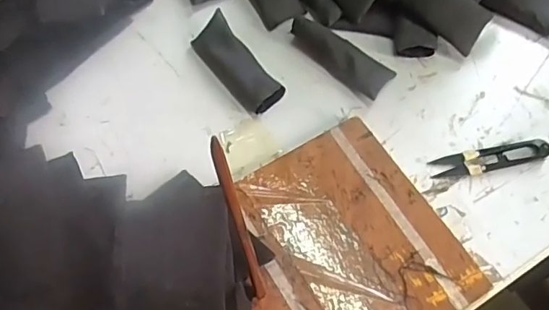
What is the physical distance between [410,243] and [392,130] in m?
0.11

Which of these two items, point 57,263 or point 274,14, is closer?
point 57,263

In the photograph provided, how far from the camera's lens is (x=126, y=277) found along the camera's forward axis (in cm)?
37.9

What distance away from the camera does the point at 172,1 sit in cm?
53.4

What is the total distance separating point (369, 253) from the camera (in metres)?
0.40

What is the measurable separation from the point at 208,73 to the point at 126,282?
21.3 cm

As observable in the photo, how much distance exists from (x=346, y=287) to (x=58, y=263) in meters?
0.22

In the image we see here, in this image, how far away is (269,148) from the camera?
45.9cm

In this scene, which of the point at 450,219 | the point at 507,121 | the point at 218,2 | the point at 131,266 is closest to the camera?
the point at 131,266

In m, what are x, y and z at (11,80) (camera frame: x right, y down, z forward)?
(-0.231, -0.065, 0.456)

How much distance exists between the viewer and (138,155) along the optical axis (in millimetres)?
456

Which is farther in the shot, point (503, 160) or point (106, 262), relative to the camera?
point (503, 160)

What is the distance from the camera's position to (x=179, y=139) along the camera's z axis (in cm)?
46.4

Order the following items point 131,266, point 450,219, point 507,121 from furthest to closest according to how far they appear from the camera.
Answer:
point 507,121 → point 450,219 → point 131,266

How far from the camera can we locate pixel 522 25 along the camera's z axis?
20.01 inches

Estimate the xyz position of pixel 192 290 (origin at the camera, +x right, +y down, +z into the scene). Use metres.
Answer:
(-0.058, 0.097, 0.370)

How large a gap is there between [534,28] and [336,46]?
0.20 m

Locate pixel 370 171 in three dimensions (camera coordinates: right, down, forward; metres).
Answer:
(0.080, 0.014, 0.433)

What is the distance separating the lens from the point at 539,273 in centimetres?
105.7

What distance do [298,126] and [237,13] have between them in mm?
142

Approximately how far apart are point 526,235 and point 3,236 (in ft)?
1.38

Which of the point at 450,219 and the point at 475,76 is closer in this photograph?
the point at 450,219

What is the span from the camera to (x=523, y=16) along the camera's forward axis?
0.50 meters
